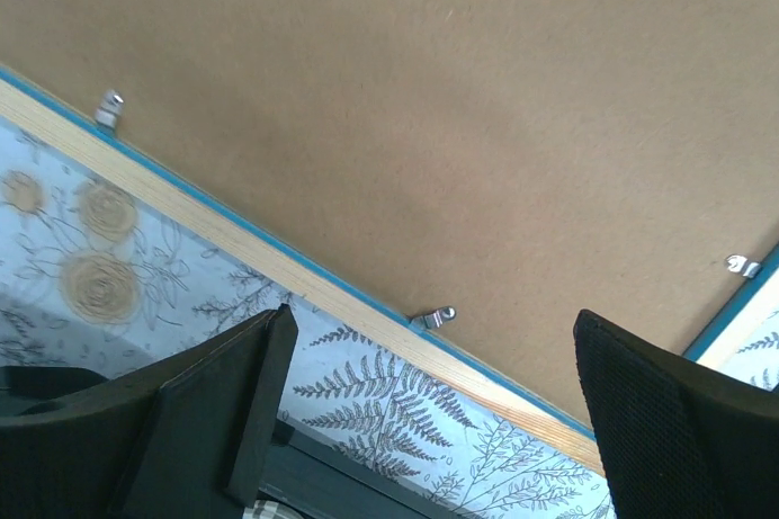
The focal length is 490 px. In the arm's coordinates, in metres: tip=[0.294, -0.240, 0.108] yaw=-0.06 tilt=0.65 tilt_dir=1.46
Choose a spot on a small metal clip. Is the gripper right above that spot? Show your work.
Small metal clip: pixel (110, 105)
Going straight down, the gripper lands at: (425, 254)
Gap right in the image: about -0.136 m
Gap up in the image: about 0.068 m
Image right, in the arm's axes = (cos(yaw), sin(yaw)) = (cos(-0.06), sin(-0.06)) = (0.998, -0.060)
Image up, in the arm's axes = (-sin(yaw), cos(yaw)) = (0.060, 0.998)
Move = gap right * image right + gap up * image up = -0.136 * (0.998, -0.060) + 0.068 * (0.060, 0.998) = (-0.132, 0.076) m
Goal = tip + move = (0.294, -0.240) + (-0.132, 0.076) = (0.162, -0.164) m
Length of the move = sqrt((-0.132)^2 + 0.076^2) = 0.152 m
Lined up (within 0.02 m)? 0.152 >= 0.02, so no
